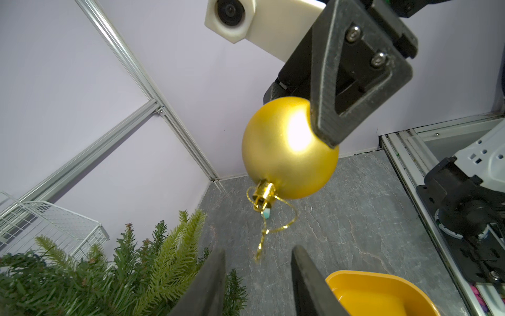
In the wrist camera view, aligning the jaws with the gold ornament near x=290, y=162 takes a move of 17 mm right and 47 mm up.
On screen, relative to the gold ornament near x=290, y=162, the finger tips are lower.
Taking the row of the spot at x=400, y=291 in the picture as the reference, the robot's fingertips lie above it.
